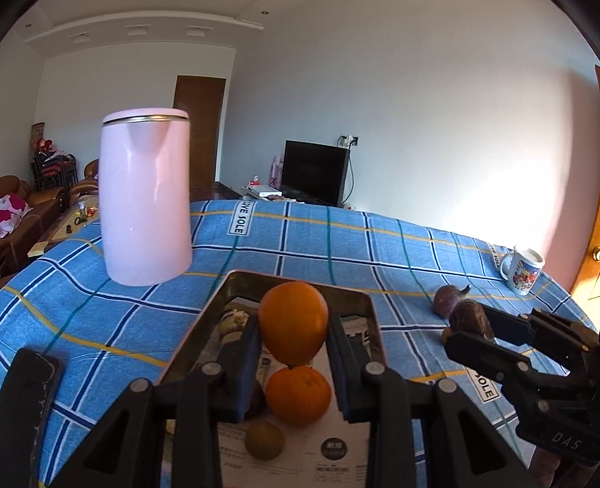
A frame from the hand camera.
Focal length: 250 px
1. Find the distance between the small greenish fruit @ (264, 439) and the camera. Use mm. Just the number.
111
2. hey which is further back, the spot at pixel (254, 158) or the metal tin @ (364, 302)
spot at pixel (254, 158)
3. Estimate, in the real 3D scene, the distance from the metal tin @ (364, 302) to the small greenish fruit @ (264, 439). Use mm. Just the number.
167
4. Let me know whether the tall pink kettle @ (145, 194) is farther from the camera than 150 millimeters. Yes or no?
yes
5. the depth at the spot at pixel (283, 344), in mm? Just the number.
100
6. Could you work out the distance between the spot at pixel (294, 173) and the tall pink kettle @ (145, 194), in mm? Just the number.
1950
